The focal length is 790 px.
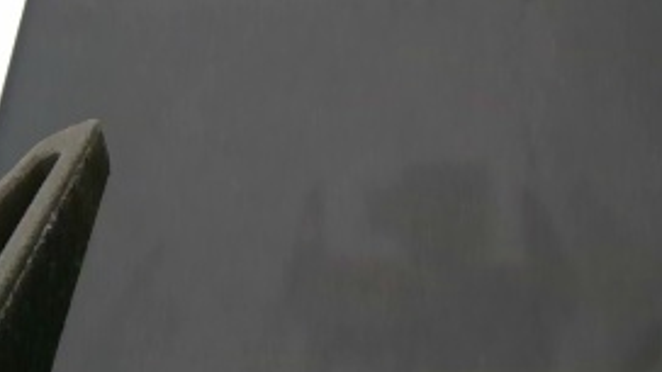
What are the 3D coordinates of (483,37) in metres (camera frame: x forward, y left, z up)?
(0.433, -0.084, 0.082)

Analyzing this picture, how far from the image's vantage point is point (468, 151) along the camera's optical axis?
404 millimetres

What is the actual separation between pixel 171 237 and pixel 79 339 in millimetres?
67

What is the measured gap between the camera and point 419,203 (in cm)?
39.5

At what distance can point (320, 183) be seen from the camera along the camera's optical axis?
1.339ft

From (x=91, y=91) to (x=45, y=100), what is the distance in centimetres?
2.8

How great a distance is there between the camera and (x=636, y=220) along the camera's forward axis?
376mm

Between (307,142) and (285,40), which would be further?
(285,40)

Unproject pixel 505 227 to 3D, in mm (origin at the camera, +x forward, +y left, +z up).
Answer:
(384, -85, -20)

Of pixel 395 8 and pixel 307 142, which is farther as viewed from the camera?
pixel 395 8

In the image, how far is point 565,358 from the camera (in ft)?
1.16

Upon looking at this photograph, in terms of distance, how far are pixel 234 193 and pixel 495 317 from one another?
0.15 metres

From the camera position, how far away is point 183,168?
423 mm

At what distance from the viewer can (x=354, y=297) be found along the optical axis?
379mm

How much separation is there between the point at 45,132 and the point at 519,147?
0.26 metres

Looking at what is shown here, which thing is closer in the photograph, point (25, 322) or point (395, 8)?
point (25, 322)

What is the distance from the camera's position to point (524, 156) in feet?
1.31

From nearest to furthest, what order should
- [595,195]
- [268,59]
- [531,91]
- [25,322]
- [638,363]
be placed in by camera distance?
[25,322], [638,363], [595,195], [531,91], [268,59]

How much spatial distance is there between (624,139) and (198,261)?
0.730ft

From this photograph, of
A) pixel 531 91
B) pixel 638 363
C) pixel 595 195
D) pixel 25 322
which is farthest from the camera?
pixel 531 91

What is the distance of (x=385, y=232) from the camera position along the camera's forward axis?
1.285 feet

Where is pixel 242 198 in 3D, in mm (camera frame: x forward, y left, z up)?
(411, 46, -6)

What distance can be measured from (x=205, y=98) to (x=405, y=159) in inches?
4.66
